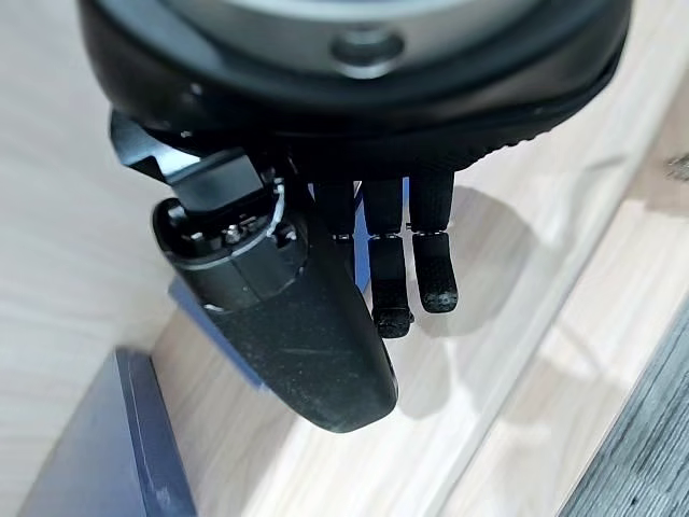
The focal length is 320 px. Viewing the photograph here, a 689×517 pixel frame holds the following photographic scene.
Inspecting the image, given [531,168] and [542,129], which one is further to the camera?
[531,168]

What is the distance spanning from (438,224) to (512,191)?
0.056 m

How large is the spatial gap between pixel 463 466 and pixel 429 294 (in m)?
0.071

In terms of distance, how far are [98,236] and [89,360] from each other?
12.7 centimetres

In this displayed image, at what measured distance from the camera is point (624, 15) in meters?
0.045

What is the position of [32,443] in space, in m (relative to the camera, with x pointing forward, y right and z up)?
(0.316, -0.304, -0.171)

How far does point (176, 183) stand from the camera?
52 millimetres

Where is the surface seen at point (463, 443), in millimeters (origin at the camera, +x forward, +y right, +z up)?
(131, 48, -70)

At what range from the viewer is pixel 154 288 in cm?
34.0

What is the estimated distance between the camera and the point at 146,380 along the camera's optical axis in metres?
0.310

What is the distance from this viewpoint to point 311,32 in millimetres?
39

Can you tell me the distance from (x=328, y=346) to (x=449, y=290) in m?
0.072

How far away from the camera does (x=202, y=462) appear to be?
226mm

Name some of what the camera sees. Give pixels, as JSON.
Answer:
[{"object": "dark blue folder", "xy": [92, 452]}, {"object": "brighter blue folder", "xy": [223, 346]}, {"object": "wooden shelf", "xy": [517, 354]}]

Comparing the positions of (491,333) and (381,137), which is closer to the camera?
(381,137)

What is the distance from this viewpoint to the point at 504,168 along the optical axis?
0.539ft

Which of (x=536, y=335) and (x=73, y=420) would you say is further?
(x=73, y=420)

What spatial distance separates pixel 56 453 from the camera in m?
0.319
